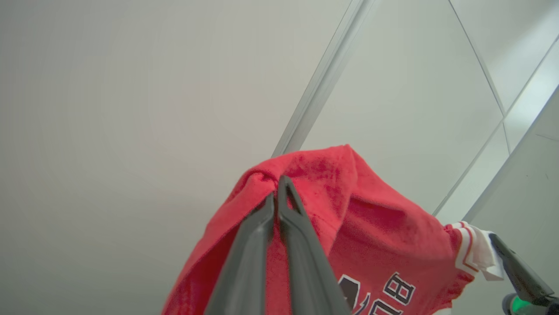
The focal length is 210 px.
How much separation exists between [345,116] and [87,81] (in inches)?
20.92

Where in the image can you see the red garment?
[371,227]

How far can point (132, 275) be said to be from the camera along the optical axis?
1.529 feet

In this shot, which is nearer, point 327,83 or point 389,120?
point 327,83

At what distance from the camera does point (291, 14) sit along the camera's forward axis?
38.4 cm

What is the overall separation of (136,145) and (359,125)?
54.6cm

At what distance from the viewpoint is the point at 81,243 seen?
382 millimetres

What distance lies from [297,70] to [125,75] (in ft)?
0.999

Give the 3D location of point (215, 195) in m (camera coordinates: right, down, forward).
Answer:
(-0.143, 0.064, 0.484)

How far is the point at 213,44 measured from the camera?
347 millimetres

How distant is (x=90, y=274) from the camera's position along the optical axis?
0.415 metres

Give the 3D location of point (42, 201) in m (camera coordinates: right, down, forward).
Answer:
(-0.383, 0.055, 0.324)

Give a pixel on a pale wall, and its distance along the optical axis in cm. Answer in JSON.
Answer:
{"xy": [108, 109], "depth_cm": 32.0}

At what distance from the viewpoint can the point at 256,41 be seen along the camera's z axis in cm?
37.6

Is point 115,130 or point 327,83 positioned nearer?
point 115,130

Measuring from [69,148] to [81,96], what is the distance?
86 mm

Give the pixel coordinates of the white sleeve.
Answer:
(478, 252)

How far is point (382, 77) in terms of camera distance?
1.857ft

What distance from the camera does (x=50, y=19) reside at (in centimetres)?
24.5

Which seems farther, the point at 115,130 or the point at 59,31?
the point at 115,130
